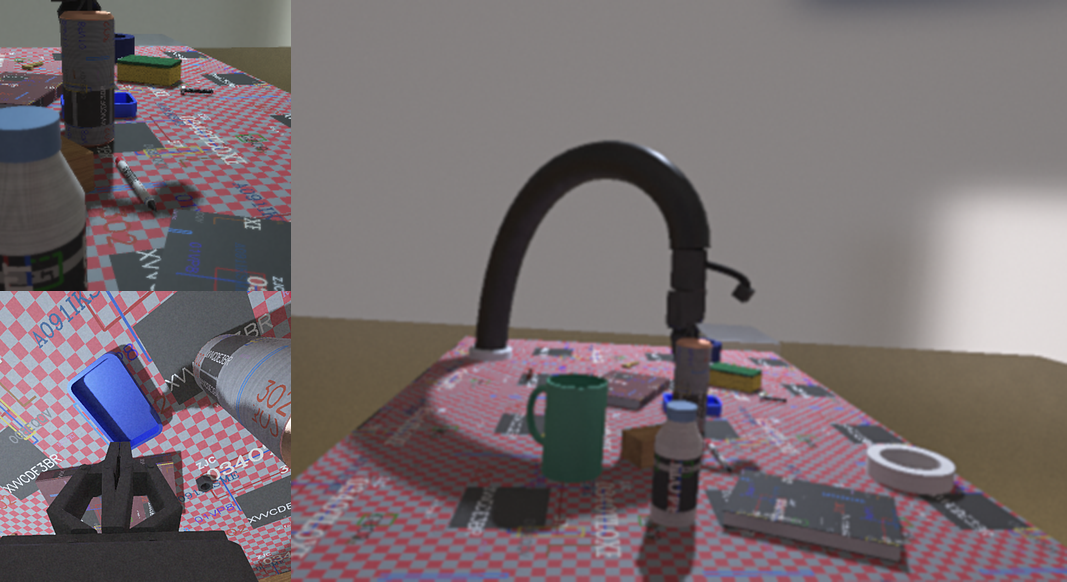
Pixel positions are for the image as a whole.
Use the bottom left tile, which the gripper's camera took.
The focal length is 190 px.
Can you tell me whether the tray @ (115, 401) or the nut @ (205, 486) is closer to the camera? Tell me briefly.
The tray, I think.

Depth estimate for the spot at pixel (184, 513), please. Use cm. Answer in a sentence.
Its depth is about 29.7 cm.

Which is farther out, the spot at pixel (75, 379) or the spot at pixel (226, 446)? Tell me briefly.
Looks like the spot at pixel (226, 446).

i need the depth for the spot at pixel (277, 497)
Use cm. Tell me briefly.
28.9 cm or so.

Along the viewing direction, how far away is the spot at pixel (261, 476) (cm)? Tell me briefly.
About 26.7 cm from the camera.

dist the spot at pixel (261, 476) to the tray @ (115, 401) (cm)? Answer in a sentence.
That's roughly 21.8 cm.

